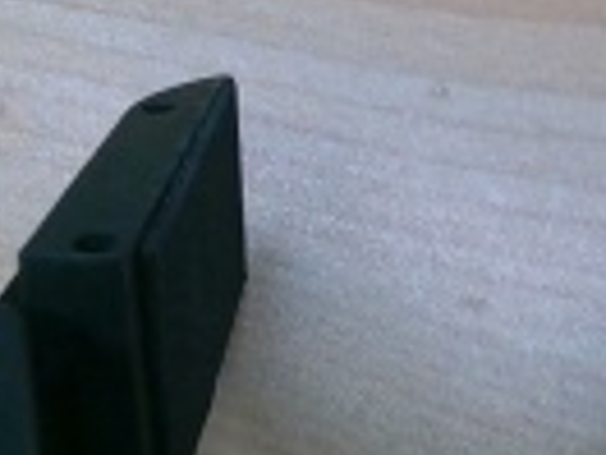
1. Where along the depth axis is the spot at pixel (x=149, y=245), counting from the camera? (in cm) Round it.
That's 7 cm.
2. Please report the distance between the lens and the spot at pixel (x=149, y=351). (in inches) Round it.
I'd say 3 in.
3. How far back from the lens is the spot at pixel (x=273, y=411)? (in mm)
103 mm.
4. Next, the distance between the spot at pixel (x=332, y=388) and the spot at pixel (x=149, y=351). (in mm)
Somewhere around 36 mm.
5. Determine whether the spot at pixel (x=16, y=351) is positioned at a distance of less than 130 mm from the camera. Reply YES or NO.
YES.
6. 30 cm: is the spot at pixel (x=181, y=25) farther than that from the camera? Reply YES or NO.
NO.
